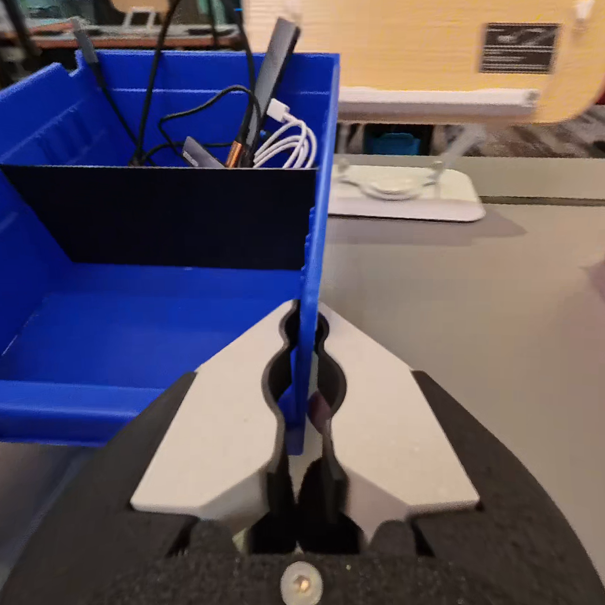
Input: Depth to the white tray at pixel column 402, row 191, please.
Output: 491 mm, roughly.
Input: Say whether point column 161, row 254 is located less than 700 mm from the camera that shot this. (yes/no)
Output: yes
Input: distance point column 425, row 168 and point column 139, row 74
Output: I'd say 407 mm.
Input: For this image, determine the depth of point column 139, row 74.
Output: Roughly 317 mm from the viewpoint.
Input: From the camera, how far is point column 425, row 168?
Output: The camera is 566 mm from point column 425, row 168.
